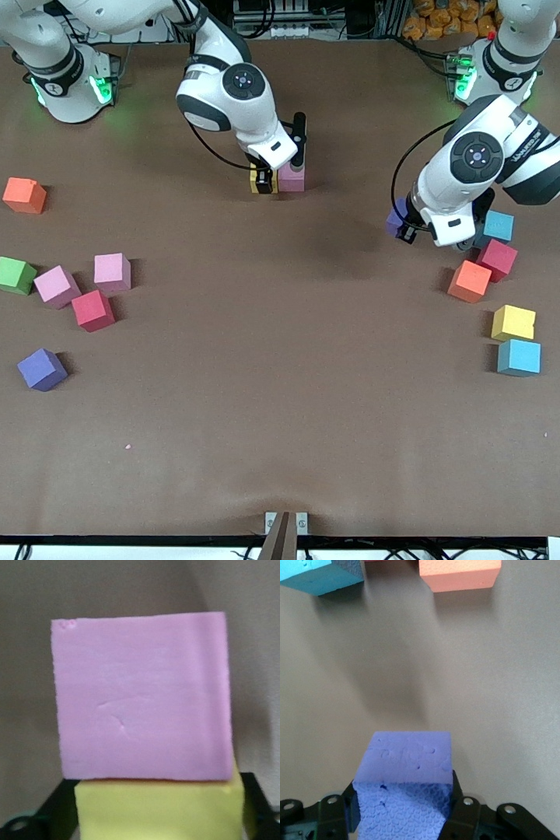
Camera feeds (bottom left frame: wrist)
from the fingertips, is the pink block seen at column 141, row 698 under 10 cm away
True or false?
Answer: true
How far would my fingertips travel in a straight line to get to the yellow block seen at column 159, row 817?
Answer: 0.052 m
